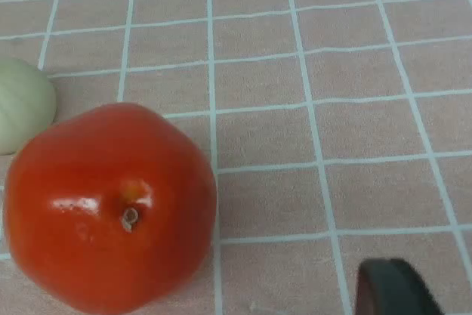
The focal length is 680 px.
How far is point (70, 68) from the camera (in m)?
0.386
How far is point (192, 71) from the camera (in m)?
0.370
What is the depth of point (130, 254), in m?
0.229
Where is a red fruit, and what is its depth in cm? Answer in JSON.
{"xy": [112, 196], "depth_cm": 22.8}
